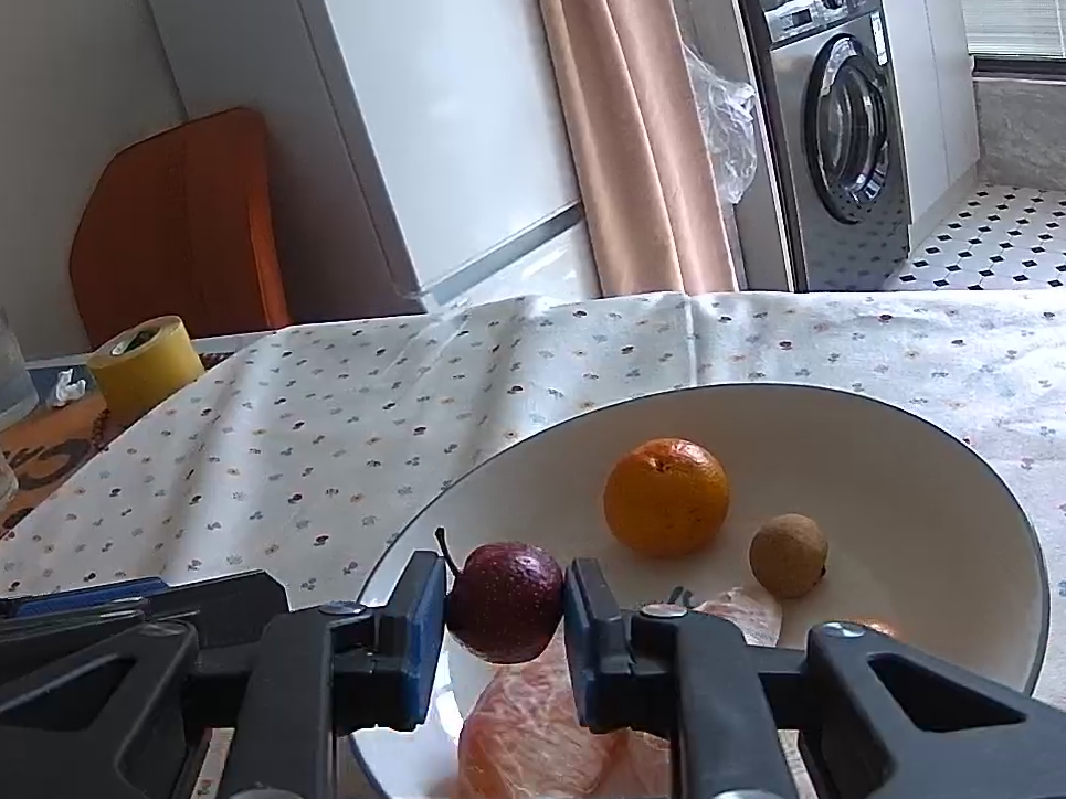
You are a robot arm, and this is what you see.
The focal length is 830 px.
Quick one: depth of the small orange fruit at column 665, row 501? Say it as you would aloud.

Twenty-six centimetres.

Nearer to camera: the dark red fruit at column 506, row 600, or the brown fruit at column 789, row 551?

The dark red fruit.

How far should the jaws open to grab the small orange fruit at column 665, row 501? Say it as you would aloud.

Four centimetres.

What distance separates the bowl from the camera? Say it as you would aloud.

Twenty-two centimetres.

